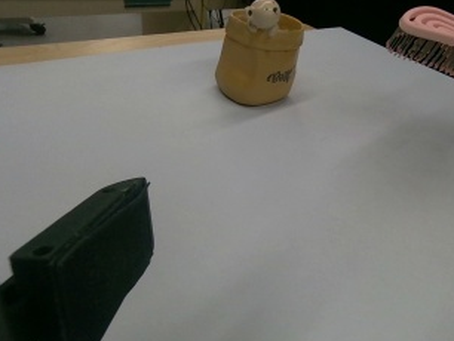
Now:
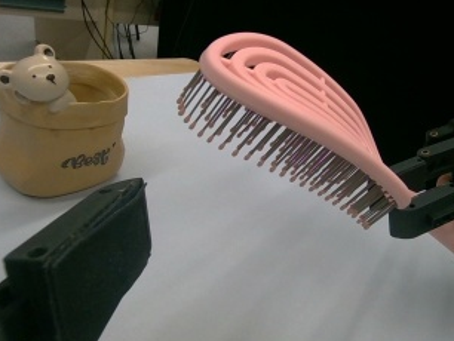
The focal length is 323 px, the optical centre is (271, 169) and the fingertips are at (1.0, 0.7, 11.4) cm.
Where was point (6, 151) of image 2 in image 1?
[232, 71]
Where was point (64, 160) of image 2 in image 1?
[269, 75]
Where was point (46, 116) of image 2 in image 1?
[265, 40]
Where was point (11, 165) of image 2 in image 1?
[234, 81]
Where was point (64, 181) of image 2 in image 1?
[266, 92]
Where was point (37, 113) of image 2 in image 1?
[260, 38]
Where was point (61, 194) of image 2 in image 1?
[261, 104]
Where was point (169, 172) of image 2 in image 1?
[322, 96]
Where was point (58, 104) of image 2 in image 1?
[273, 30]
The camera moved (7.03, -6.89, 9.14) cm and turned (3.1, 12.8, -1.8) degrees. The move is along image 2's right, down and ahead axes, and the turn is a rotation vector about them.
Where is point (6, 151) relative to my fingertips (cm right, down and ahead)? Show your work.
Match in image 1: (232, 71)
Lens distortion: small
Without the rotation = (232, 71) rotated by (-3.1, -12.8, 1.8) degrees = (160, 83)
Disparity in x = 160 - 6 = 154 px
Pixels from centre = 160 - 271 = -111 px
Depth = (focal length × move right - pixels from centre × move ahead) / disparity = (323 × 7.03 - (-111) × 9.14) / 154 = (2270.69 - (-1014.54)) / 154 = 3285.23 / 154 = 21.3 cm
Right of the camera ≈ -17.7 cm
Down from the camera ≈ -1.2 cm
From the fingertips = (right, down, depth) - fingertips = (-17.7, -1.2, 21.3) - (1.0, 0.7, 11.4) = (-18.7, -1.9, 9.9) cm
Between the fingers? no
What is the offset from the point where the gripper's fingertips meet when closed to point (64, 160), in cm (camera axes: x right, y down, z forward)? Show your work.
Match in image 1: (269, 75)
Lens distortion: small
Without the rotation = (269, 75) rotated by (-3.1, -12.8, 1.8) degrees = (199, 90)
Disparity in x = 199 - 64 = 135 px
Pixels from centre = 199 - 271 = -72 px
Depth = (focal length × move right - pixels from centre × move ahead) / disparity = (323 × 7.03 - (-72) × 9.14) / 135 = (2270.69 - (-658.08)) / 135 = 2928.77 / 135 = 21.7 cm
Right of the camera ≈ -14.1 cm
Down from the camera ≈ -0.6 cm
From the fingertips = (right, down, depth) - fingertips = (-14.1, -0.6, 21.7) - (1.0, 0.7, 11.4) = (-15.1, -1.3, 10.3) cm
Between the fingers? no
